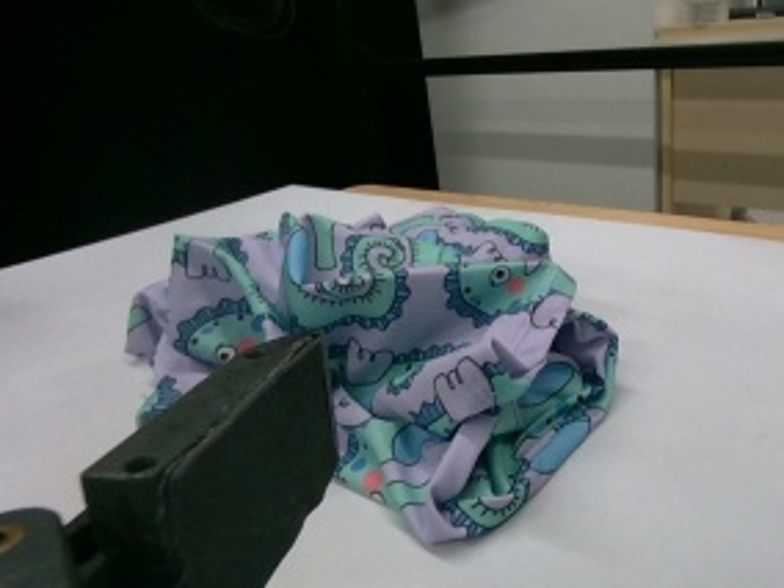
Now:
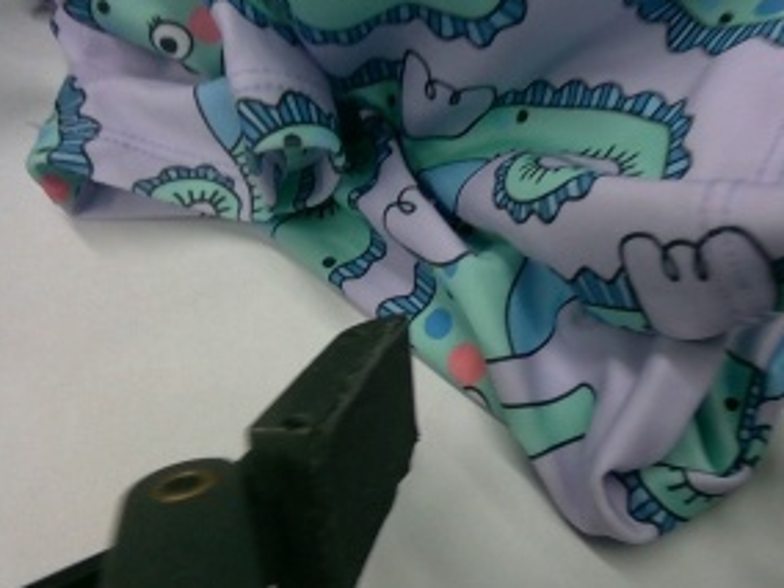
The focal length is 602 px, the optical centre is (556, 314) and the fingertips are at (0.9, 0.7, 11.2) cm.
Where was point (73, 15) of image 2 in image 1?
[176, 347]
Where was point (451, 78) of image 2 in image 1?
[370, 347]
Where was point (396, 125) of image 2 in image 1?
[343, 379]
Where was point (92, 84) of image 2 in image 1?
[179, 376]
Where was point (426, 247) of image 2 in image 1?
[352, 419]
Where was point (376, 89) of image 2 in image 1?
[334, 361]
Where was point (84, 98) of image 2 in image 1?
[174, 382]
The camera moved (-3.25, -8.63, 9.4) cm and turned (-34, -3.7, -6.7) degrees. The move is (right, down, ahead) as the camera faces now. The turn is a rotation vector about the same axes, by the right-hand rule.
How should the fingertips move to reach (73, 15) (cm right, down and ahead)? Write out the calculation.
Same point in image 1: (176, 347)
Lens distortion: small
Corrected for the turn = (176, 347) rotated by (34, 3.7, 6.7) degrees = (187, -92)
Shift in x = 187 − 73 = 114 px
Pixels from centre = 187 − 556 = -369 px
Depth = (focal length × move right − pixels from centre × move ahead) / shift = (602 × (-3.25) − (-369) × 9.4) / 114 = (-1956.5 − (-3468.6)) / 114 = 1512.1 / 114 = 13.3 cm
Right of the camera = (x − centre x) × depth / focal length = (73 − 556) × 13.3 / 602 = -10.7 cm
Down from the camera = (y − centre y) × depth / focal length = (15 − 314) × 13.3 / 602 = -6.6 cm
From the fingertips = (right, down, depth) − fingertips = (-10.7, -6.6, 13.3) − (0.9, 0.7, 11.2) = (-11.6, -7.3, 2.1) cm
Is that point where the fingertips would close? no
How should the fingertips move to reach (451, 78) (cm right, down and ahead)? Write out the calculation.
Same point in image 1: (370, 347)
Lens distortion: small
Corrected for the turn = (370, 347) rotated by (34, 3.7, 6.7) degrees = (405, -67)
Shift in y = -67 − 78 = -145 px
Pixels from centre = -67 − 314 = -381 px
Depth = (focal length × move down − pixels from centre × move ahead) / shift = (602 × (-8.63) − (-381) × 9.4) / (-145) = (-5195.26 − (-3581.4)) / (-145) = -1613.86 / (-145) = 11.1 cm
Right of the camera = (x − centre x) × depth / focal length = (451 − 556) × 11.1 / 602 = -1.9 cm
Down from the camera = (y − centre y) × depth / focal length = (78 − 314) × 11.1 / 602 = -4.4 cm
From the fingertips = (right, down, depth) − fingertips = (-1.9, -4.4, 11.1) − (0.9, 0.7, 11.2) = (-2.8, -5.1, -0.1) cm
Is that point where the fingertips would close? no
